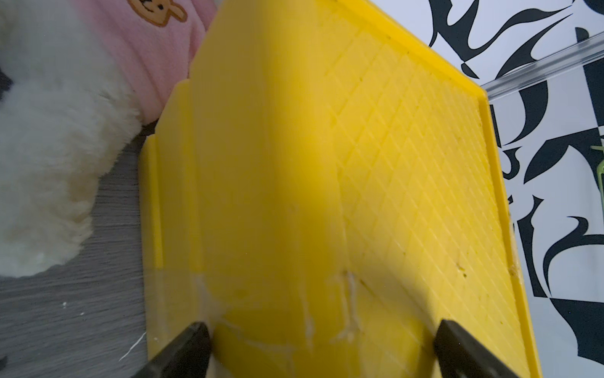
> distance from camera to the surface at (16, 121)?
~148 millimeters
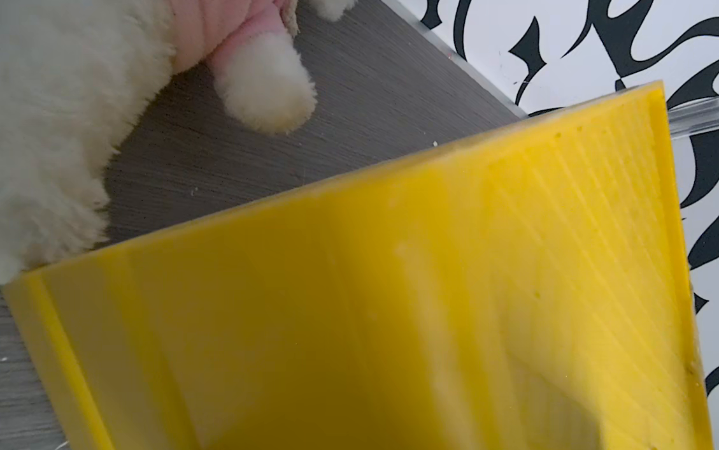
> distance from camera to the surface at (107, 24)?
~171 millimeters
